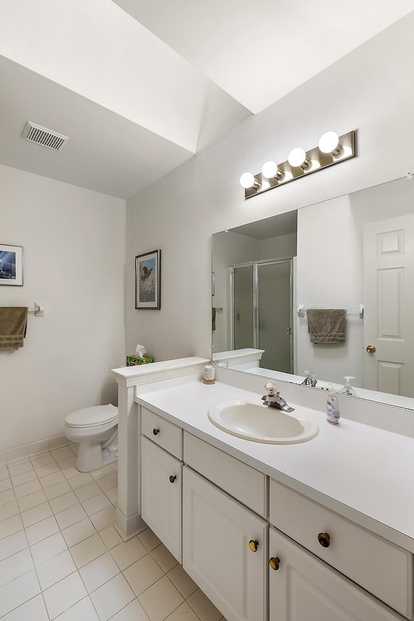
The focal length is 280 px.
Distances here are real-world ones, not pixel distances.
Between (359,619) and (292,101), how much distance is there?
197cm

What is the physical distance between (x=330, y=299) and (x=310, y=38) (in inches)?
44.6

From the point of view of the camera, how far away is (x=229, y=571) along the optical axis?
3.21ft

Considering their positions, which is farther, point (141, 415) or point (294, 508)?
point (141, 415)

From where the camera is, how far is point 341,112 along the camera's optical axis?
1.27 m

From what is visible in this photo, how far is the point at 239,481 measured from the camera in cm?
95

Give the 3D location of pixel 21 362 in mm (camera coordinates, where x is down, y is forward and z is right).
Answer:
(427, 2307, -1520)

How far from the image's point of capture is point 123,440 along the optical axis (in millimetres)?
1521

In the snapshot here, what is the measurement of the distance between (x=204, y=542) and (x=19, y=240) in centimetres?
243

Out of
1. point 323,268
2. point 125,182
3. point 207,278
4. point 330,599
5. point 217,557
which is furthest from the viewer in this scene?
point 125,182

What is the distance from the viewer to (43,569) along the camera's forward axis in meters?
1.33

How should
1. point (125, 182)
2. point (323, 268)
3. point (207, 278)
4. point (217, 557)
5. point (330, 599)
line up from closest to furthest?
point (330, 599) → point (217, 557) → point (323, 268) → point (207, 278) → point (125, 182)

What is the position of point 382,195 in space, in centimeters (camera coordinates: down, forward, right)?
(-47, 115, 72)

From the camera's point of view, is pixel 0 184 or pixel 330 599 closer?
pixel 330 599

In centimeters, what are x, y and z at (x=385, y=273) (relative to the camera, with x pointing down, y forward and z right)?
(-15, 114, 72)

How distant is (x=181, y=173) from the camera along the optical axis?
2.19m

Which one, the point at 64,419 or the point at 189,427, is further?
the point at 64,419

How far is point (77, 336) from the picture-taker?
261 cm

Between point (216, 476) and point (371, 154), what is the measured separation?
1.43 metres

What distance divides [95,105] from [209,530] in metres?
2.13

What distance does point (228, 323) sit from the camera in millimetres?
1806

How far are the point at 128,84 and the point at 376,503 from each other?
217 cm

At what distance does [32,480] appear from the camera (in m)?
2.02
